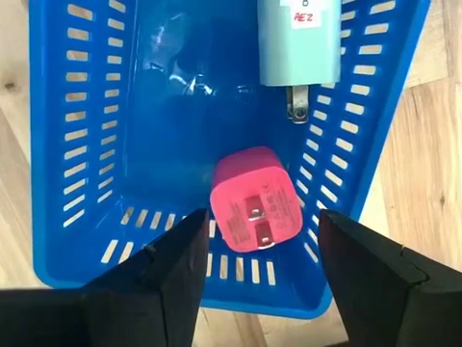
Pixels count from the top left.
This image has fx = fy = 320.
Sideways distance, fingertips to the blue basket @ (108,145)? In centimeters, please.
left: 6.9

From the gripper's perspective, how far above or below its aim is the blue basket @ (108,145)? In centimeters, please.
up: 1.8

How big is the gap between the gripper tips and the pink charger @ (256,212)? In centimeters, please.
1.9

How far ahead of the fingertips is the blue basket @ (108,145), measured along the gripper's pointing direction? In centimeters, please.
4.0

